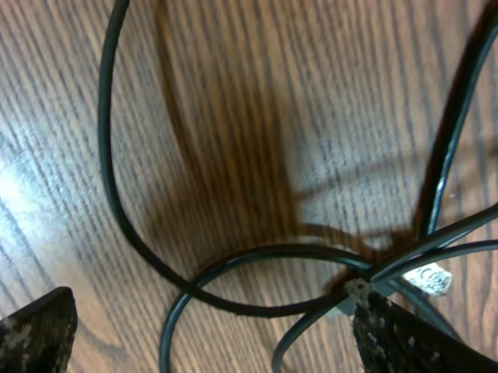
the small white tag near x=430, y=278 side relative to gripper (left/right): right
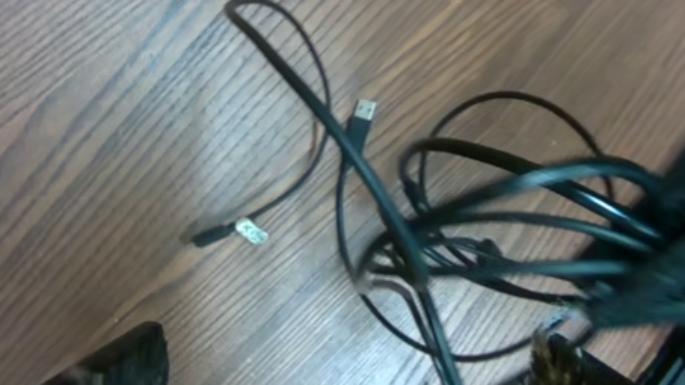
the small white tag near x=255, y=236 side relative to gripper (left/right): left
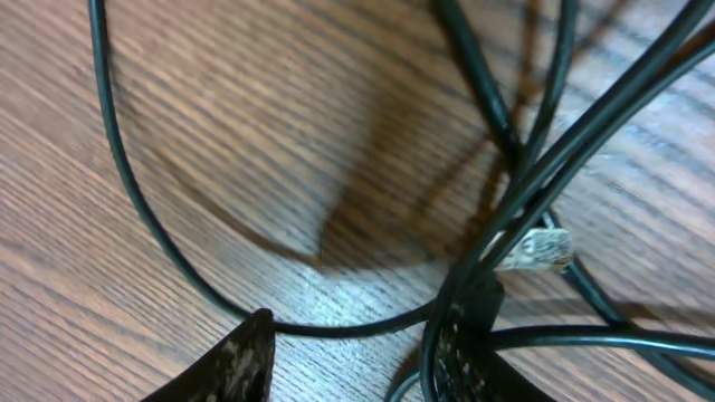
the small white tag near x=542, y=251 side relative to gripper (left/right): right
